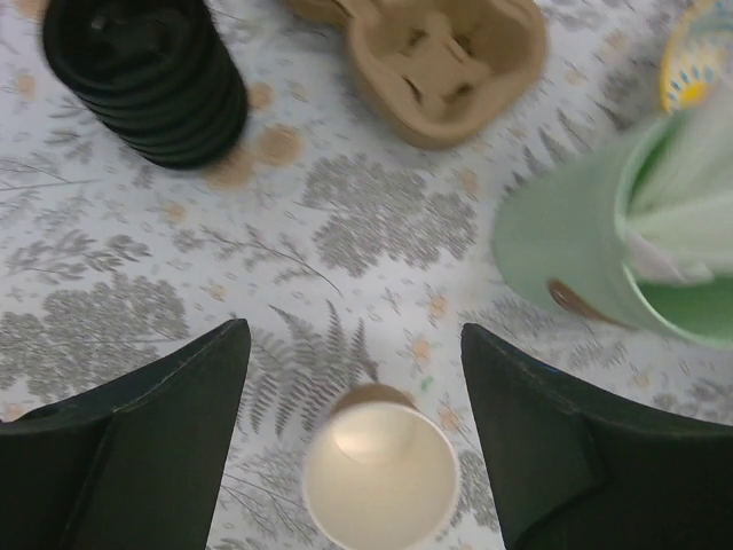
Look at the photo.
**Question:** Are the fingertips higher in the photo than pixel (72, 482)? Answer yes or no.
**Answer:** Yes.

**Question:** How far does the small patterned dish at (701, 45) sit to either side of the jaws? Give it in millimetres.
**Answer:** 241 mm to the right.

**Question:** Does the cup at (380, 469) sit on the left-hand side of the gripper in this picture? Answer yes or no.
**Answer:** No.

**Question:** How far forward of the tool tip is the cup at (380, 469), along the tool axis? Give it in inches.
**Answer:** 0.7 in.

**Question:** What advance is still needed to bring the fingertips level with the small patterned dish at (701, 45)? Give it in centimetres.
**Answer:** 24.6 cm.

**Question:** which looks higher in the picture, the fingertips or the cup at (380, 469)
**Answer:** The fingertips.

